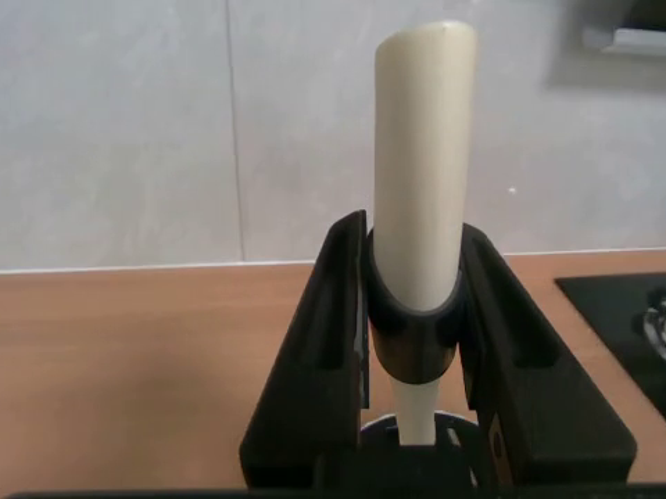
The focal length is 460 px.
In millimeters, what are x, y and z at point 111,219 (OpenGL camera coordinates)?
(-306, 41, -653)

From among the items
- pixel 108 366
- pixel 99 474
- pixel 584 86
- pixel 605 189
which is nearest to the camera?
pixel 99 474

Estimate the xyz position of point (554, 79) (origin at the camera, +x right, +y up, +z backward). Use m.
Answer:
(0.320, 0.247, -0.629)

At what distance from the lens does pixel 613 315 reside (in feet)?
2.23

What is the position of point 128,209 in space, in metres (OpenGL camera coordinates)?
(-0.281, 0.054, -0.648)

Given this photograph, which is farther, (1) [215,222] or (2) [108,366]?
(1) [215,222]

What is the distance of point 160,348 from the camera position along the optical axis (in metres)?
0.55

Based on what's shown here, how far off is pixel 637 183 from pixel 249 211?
0.69 m

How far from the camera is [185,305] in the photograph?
24.23 inches

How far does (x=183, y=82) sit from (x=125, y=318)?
0.982ft

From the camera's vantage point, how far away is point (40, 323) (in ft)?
1.86

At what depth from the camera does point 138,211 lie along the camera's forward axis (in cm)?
65.2

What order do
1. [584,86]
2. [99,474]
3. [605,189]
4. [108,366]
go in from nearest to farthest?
[99,474], [108,366], [584,86], [605,189]

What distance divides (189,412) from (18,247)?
14.77 inches

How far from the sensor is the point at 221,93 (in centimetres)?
57.2

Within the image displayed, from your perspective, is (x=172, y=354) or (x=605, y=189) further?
(x=605, y=189)

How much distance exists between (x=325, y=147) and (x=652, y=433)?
553mm

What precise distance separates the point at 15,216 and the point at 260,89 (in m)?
0.37

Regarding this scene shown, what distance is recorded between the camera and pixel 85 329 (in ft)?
1.86

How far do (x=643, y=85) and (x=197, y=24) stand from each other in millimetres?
647

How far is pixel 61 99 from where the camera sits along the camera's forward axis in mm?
551

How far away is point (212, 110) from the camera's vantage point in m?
0.58
